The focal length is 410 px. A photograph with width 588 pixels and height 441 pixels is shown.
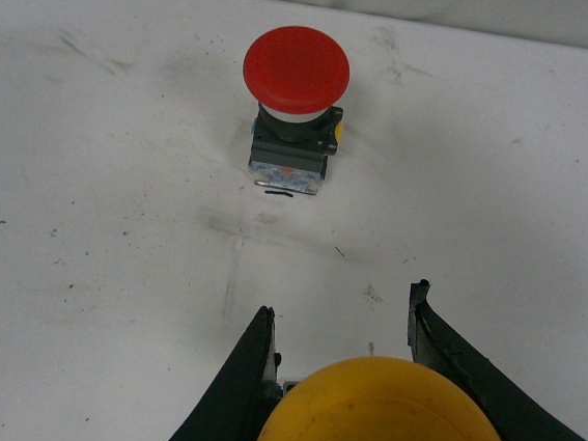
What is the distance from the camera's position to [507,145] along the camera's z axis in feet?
0.736

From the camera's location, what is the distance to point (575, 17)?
0.757ft

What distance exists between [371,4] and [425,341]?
22.1 centimetres

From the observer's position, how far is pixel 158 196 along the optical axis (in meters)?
0.204

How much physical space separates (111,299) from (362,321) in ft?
0.372

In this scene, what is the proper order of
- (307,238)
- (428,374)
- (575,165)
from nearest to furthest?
(428,374), (307,238), (575,165)

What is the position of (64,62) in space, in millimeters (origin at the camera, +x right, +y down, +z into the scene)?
(-130, -90, 232)

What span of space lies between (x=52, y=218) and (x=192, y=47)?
123mm

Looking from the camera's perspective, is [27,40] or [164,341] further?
[27,40]

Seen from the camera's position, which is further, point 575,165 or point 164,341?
point 575,165

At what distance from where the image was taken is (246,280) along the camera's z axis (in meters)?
0.191

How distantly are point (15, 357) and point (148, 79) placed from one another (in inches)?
6.03

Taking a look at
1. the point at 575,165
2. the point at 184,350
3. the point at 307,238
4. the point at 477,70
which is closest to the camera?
the point at 184,350

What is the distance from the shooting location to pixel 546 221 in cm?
20.9

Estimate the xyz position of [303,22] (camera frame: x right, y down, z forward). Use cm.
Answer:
(0.6, -12.1, 25.0)

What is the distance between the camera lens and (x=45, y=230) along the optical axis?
195mm

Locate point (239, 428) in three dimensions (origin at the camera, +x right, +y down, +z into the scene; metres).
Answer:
(-0.008, 0.032, 0.064)

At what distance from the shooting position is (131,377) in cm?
17.3

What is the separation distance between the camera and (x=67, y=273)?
7.40 inches

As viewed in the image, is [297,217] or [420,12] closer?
[297,217]

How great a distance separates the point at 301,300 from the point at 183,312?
0.175 feet

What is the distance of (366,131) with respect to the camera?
224 mm

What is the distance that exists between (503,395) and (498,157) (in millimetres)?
182
